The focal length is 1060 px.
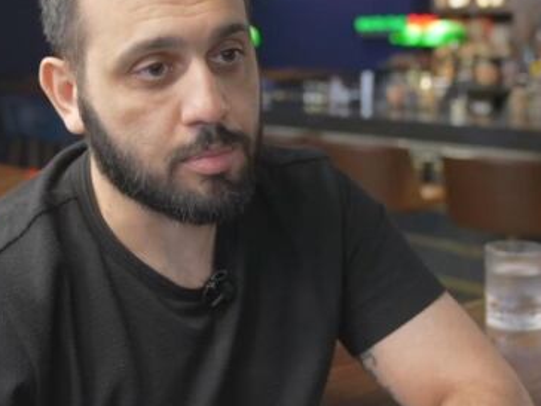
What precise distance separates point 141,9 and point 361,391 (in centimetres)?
67

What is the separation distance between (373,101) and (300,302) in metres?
4.92

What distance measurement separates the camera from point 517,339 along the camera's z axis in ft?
6.07

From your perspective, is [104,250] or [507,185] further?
[507,185]

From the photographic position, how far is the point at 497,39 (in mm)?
9123

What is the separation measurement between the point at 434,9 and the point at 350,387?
8.53 metres

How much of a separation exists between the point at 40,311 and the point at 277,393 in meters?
0.35

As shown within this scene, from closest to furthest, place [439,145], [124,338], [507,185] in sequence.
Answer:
[124,338] → [507,185] → [439,145]

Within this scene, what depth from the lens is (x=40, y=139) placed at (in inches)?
335

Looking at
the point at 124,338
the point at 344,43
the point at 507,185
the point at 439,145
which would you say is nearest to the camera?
the point at 124,338

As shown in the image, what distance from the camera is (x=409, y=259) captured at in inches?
63.7

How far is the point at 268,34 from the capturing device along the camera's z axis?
38.6 feet

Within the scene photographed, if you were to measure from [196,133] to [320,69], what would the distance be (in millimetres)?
9952

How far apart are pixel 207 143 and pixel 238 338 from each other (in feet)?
0.89

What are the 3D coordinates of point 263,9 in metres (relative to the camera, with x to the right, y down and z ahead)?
(-0.07, -2.14, 11.73)

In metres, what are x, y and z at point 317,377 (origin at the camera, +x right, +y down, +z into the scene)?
(0.06, 0.24, 1.47)

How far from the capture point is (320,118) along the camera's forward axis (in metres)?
5.71

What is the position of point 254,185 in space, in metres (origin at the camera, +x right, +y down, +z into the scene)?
(-0.02, -0.03, 1.49)

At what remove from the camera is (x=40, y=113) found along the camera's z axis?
28.3ft

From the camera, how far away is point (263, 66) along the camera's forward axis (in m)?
12.0

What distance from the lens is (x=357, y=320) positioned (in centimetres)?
157

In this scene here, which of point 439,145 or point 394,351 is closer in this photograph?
point 394,351

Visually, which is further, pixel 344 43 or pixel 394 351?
pixel 344 43
